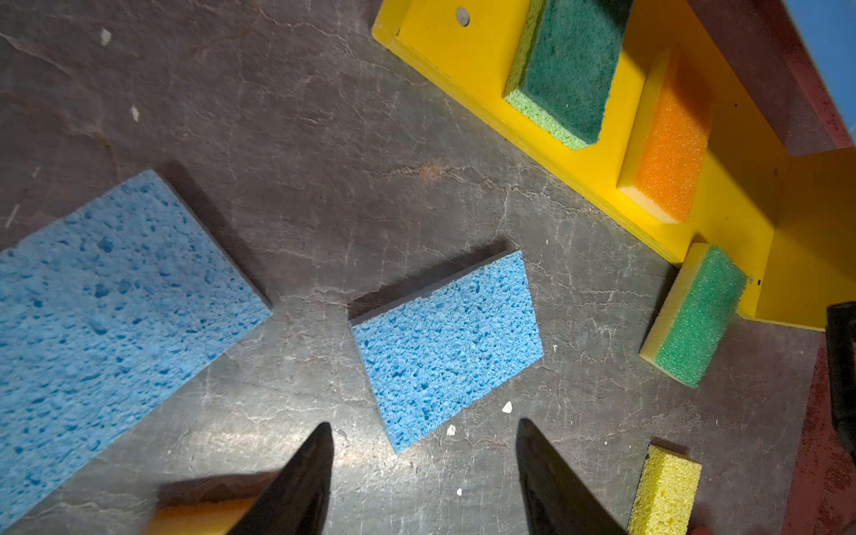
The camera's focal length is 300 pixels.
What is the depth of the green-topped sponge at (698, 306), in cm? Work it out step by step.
Physical size: about 11.8 cm
Opposite edges: (666, 373), (725, 253)
Size in pixels = sqrt((725 - 666)^2 + (373 - 253)^2) = 134 px
Distance = focal length * physical size / size in pixels = 300 * 11.8 / 134 = 26.4 cm
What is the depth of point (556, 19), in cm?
18.5
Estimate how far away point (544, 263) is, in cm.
23.4
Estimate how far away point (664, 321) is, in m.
0.280
